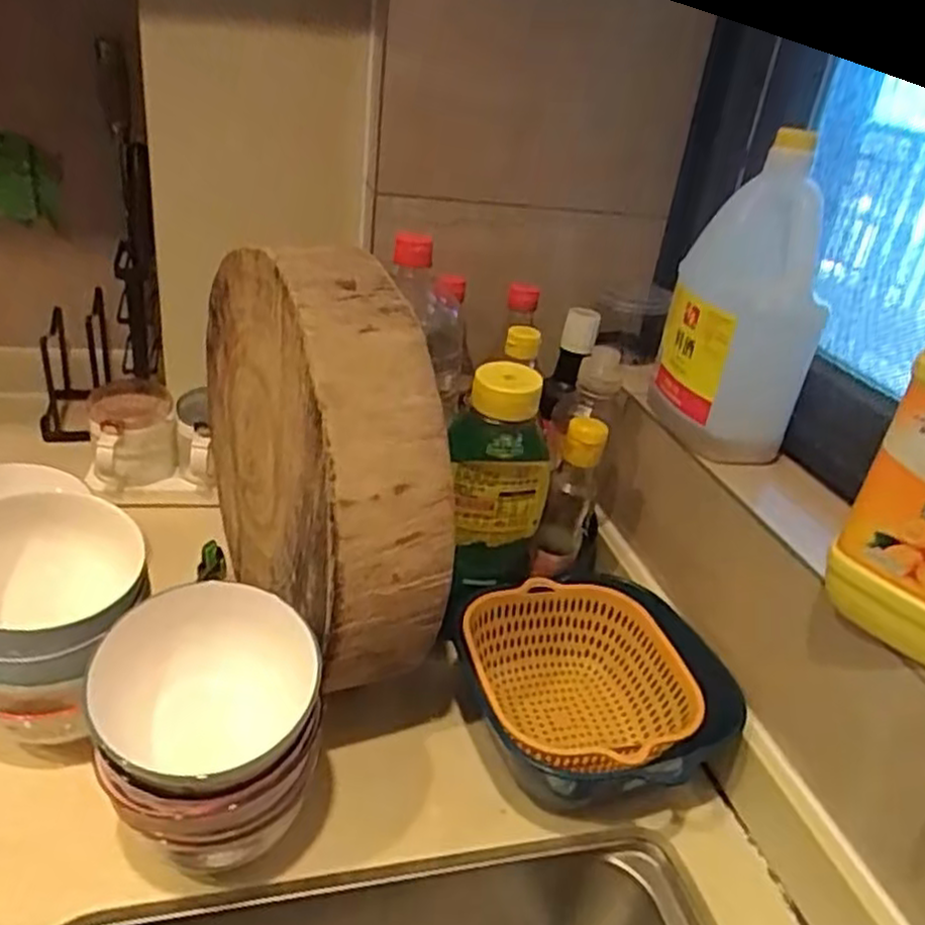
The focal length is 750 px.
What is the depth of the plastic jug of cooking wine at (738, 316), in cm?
59.4
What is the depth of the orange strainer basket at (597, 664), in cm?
59.7
